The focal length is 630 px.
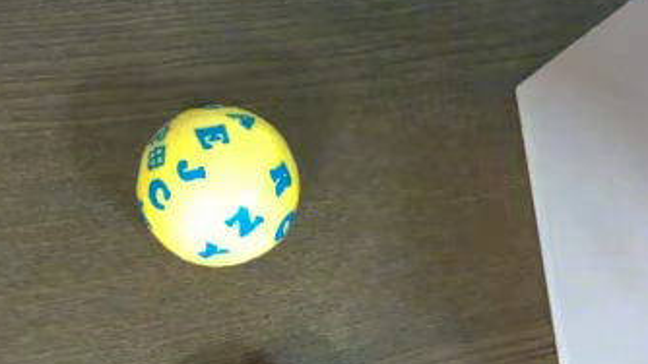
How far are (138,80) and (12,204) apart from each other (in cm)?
8.4

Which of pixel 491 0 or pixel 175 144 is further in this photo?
pixel 491 0

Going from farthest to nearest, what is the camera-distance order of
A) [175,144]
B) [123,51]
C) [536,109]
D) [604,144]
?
[536,109], [123,51], [604,144], [175,144]

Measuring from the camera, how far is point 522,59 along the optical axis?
0.348 m

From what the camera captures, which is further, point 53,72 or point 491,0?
point 491,0

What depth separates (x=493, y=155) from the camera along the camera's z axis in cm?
33.0

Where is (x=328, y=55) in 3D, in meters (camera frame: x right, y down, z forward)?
(0.001, -0.063, 0.324)

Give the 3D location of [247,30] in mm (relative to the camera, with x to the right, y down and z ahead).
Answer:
(-39, -76, 318)

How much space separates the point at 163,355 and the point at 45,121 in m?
0.123

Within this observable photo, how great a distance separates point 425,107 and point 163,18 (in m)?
0.137

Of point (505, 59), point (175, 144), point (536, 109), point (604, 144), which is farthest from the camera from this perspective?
point (505, 59)

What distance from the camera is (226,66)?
12.21 inches

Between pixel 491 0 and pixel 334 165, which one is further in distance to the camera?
pixel 491 0

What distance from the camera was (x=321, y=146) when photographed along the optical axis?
0.311 meters

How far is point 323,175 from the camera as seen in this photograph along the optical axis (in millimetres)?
307

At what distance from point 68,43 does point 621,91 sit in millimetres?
241

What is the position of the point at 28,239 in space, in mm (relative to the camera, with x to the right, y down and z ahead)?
(-133, 25, 267)

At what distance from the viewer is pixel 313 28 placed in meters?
0.326

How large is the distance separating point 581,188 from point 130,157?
0.201 m

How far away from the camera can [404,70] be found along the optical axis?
0.331 m

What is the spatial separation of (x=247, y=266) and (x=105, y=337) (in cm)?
7.1

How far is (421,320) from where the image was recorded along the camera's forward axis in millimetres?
299

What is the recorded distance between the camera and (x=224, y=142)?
23.4 cm
